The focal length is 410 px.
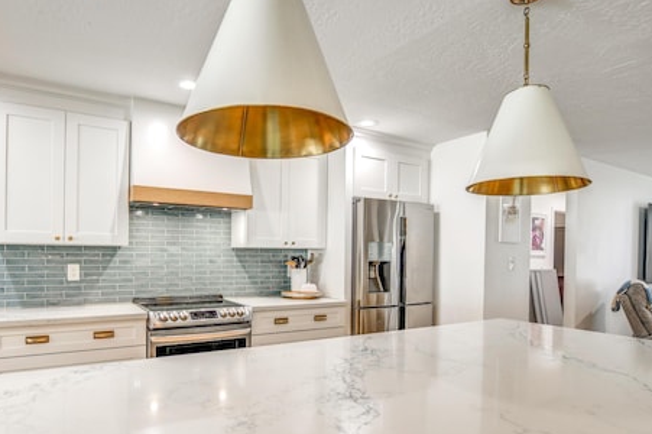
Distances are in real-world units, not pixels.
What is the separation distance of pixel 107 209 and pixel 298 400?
2.29 metres

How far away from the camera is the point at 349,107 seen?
3090mm

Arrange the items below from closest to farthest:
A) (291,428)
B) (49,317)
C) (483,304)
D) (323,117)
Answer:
(291,428) → (323,117) → (49,317) → (483,304)

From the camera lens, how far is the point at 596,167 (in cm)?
501

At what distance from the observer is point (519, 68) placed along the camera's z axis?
2.50 m

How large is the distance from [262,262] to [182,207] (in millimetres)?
867

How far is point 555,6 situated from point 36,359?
3129mm

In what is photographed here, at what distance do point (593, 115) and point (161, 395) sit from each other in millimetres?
3546

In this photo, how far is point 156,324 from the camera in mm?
2474

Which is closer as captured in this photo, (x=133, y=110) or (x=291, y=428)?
(x=291, y=428)

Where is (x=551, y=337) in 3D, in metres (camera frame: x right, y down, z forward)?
(0.98, 0.54, 1.88)

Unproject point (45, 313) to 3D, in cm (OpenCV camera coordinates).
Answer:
(-176, 60, 241)

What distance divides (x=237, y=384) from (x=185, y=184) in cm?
207

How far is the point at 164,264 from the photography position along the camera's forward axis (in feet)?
10.3

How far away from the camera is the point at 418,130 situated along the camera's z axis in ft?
12.1

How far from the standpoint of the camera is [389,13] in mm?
1945

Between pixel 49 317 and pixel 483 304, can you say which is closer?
pixel 49 317

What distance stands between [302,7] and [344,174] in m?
2.66

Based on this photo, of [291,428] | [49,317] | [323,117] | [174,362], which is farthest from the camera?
[49,317]

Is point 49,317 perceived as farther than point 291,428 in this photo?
Yes

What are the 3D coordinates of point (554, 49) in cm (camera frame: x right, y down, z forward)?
(115, -84, 229)

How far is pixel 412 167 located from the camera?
4.04 metres

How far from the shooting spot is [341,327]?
3.40 meters
